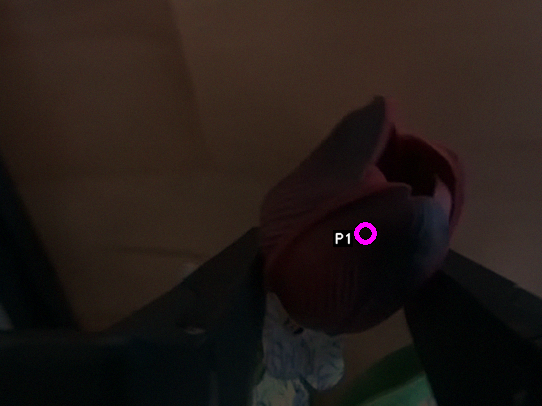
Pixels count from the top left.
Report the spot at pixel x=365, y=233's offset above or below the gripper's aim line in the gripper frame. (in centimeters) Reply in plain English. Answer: That's 2.2cm up, gripper frame.
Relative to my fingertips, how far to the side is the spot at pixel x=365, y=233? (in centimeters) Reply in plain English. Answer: Probably 0.3cm right.
